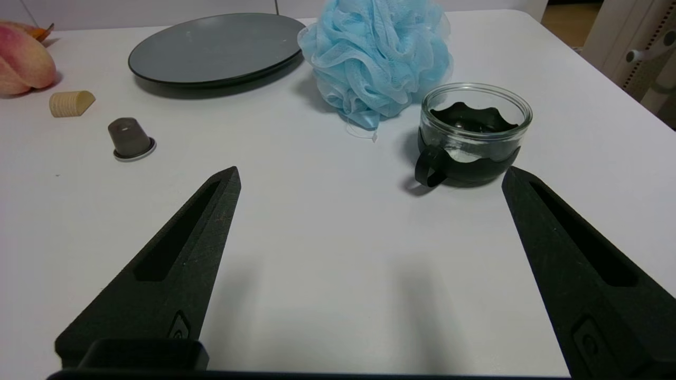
**How far does the camera sit from the surface at (637,362)? A rough figure will do.**
6 cm

**At which pixel can you see a plate, and how far away, in centimetres? If it isn't there, say 'N/A'.**
(217,47), 49 cm

